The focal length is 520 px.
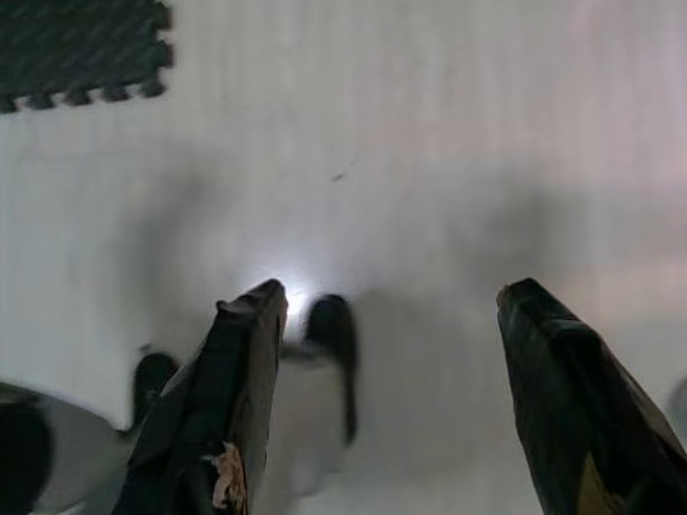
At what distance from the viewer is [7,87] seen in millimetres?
654

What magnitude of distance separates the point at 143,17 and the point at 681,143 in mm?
670

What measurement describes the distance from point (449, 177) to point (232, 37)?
12.56 inches

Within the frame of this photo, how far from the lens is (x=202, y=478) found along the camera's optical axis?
0.062 m

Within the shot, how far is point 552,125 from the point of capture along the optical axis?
604 millimetres

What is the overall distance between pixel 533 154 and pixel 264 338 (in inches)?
23.09

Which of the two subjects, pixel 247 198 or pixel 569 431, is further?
pixel 247 198

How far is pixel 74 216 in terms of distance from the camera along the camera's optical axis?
66.2 centimetres

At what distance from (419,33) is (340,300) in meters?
0.334

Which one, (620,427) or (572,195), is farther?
(572,195)

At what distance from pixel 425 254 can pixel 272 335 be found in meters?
0.536

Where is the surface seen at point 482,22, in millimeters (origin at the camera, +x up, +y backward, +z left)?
(282, -606, -166)

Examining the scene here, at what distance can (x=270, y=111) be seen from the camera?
2.071 feet

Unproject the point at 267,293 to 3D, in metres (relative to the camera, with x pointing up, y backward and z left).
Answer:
(-0.007, -0.100, 0.015)

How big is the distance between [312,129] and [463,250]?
234mm

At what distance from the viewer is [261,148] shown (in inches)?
24.96

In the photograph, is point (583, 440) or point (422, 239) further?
point (422, 239)

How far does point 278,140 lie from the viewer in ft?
2.073

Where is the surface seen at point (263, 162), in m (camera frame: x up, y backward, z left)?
(0.118, -0.635, 0.100)

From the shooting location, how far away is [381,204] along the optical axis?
0.624m

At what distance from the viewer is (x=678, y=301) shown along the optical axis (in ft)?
1.973
